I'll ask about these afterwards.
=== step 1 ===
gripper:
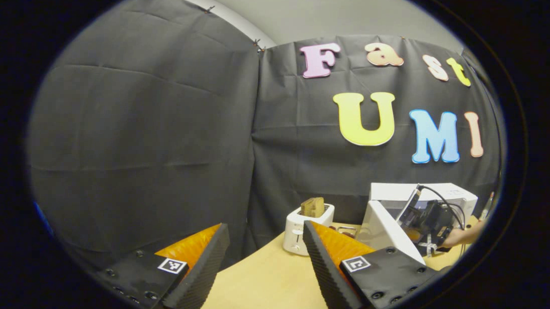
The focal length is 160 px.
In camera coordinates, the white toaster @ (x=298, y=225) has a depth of 46.5 cm.
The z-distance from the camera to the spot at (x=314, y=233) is 11.7 cm.
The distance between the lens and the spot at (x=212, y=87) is 70.7 cm.
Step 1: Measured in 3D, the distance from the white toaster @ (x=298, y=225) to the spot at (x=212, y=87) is 79.6 cm.
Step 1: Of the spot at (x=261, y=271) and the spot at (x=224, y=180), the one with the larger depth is the spot at (x=224, y=180).
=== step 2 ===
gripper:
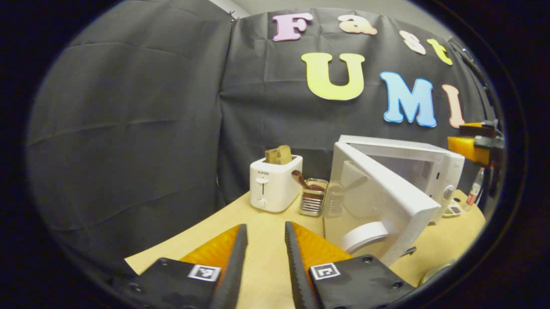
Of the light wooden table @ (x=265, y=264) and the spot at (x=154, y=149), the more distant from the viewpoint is the spot at (x=154, y=149).
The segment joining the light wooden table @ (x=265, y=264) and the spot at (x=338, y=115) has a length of 75.4 cm.
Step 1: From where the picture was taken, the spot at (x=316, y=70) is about 89.9 cm away.
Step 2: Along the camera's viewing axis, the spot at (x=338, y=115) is 73.2 cm out.
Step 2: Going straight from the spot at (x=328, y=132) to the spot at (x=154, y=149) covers 80.6 cm.
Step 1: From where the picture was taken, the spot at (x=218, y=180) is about 72.8 cm away.
